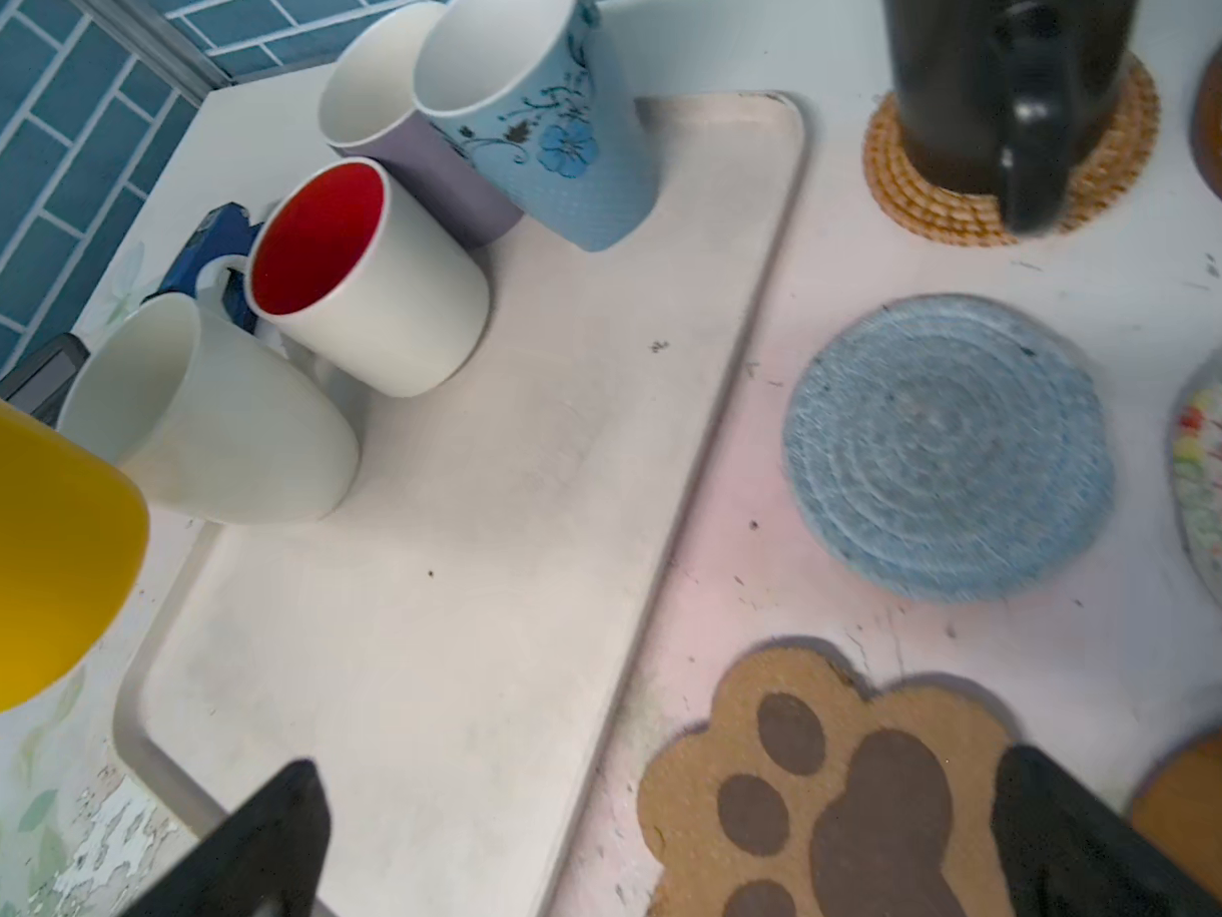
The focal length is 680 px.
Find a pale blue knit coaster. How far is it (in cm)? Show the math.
Position in the image: (945, 449)
Opposite edges: (930, 296), (964, 601)
Size in the image = √((964 - 930)² + (601 - 296)²) = 307 px
Real size ≈ 10.6 cm
Depth = focal length · real size / size in the image = 680 · 10.6 / 307 = 23.5 cm
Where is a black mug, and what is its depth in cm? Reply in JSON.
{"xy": [1018, 0], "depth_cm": 19.5}
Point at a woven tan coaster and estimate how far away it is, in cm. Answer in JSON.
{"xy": [912, 188], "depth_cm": 28.4}
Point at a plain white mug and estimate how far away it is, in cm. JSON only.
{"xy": [216, 416], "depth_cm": 27.7}
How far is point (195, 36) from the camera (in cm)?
65.1
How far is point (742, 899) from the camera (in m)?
0.207
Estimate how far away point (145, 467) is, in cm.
26.5
